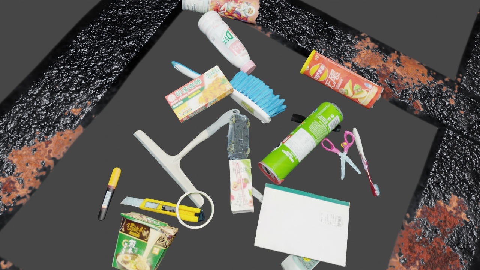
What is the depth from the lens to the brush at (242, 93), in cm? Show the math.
Edge pixels: (173, 61), (271, 120)
True size parallel to the image plane ~ 30.0 cm
Apparent size = sqrt((271 - 173)**2 + (120 - 61)**2) = 114 px
Focal length ~ 340 px
Depth = focal length * true size / apparent size = 340 * 30.0 / 114 = 89.5 cm
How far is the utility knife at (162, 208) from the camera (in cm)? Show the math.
Edge pixels: (122, 200), (205, 217)
True size parallel to the image plane ~ 19.3 cm
Apparent size = sqrt((205 - 122)**2 + (217 - 200)**2) = 85 px
Depth = focal length * true size / apparent size = 340 * 19.3 / 85 = 77.2 cm
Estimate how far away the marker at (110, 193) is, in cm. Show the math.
Edge pixels: (118, 167), (100, 221)
True size parallel to the image plane ~ 12.9 cm
Apparent size = sqrt((118 - 100)**2 + (221 - 167)**2) = 57 px
Depth = focal length * true size / apparent size = 340 * 12.9 / 57 = 76.9 cm
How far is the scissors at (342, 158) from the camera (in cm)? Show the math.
Edge pixels: (345, 131), (360, 174)
True size parallel to the image plane ~ 11.8 cm
Apparent size = sqrt((360 - 345)**2 + (174 - 131)**2) = 46 px
Depth = focal length * true size / apparent size = 340 * 11.8 / 46 = 87.2 cm
